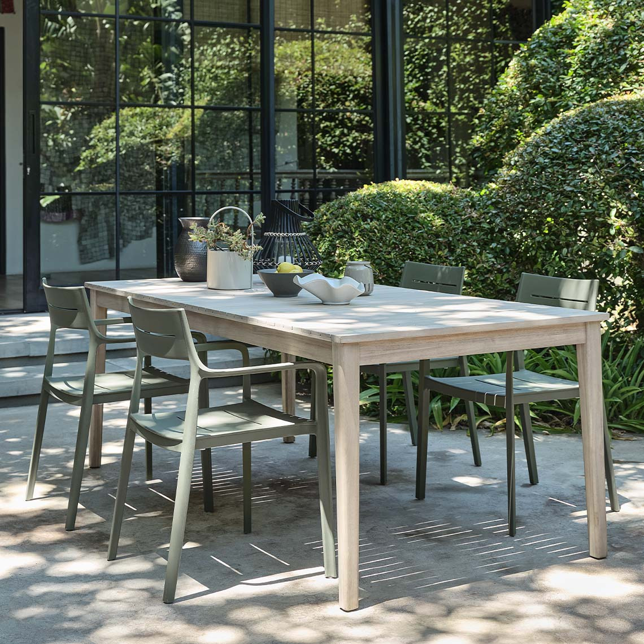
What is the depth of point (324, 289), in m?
3.451
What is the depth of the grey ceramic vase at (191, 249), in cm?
435.2
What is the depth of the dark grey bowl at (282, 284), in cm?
371.1
